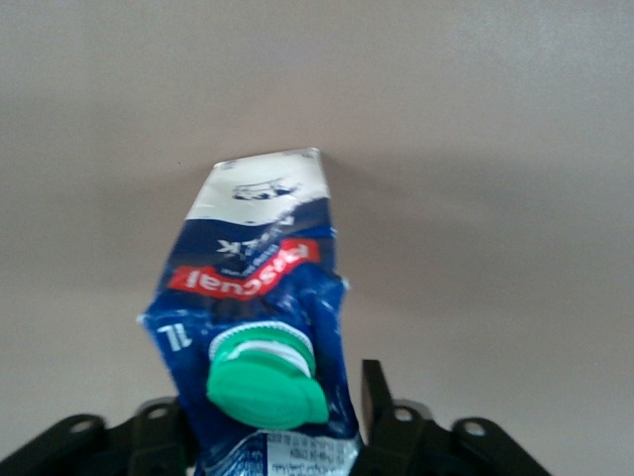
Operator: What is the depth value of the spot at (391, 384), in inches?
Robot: Approximately 14.6 in.
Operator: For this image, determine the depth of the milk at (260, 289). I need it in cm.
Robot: Approximately 11.7 cm.
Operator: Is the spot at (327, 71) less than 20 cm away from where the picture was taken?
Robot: No.
